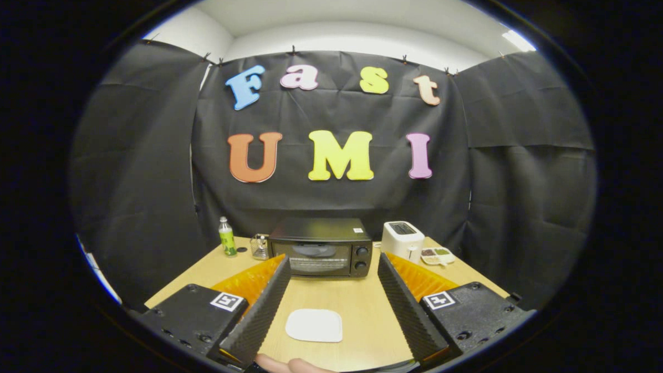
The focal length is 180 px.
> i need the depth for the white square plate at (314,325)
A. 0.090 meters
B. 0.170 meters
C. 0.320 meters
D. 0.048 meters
C
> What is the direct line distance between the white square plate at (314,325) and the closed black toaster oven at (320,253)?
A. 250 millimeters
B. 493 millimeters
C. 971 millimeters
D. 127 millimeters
A
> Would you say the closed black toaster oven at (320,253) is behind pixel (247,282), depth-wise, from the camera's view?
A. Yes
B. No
A
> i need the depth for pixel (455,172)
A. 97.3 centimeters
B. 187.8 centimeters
A
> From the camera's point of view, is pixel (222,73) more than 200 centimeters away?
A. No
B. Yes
A
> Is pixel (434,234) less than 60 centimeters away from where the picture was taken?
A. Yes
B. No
B
